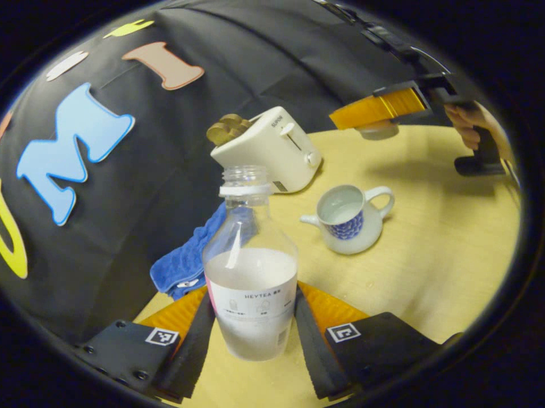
**Question:** Is the spot at pixel (148, 117) nearer the camera than the spot at pixel (317, 322) is? Return a boolean.
**Answer:** false

**Question:** Is the spot at pixel (215, 86) nearer the camera than the spot at pixel (220, 302) is? Return a boolean.
**Answer:** false

**Question:** Is the spot at pixel (270, 101) nearer the camera than the spot at pixel (384, 229) is? Return a boolean.
**Answer:** false

**Question:** If you stretched a string from the spot at pixel (220, 302) straight to the spot at pixel (132, 96), how long would it be? Report lengths in centimetres. Use a full sentence.
**Answer:** A straight line from the spot at pixel (220, 302) to the spot at pixel (132, 96) would be 51.5 cm long.

**Question:** Estimate depth: the spot at pixel (132, 96). Report lengths in centimetres. Use a full sentence.
**Answer:** From the viewpoint of this photo, the spot at pixel (132, 96) is 26.6 cm away.

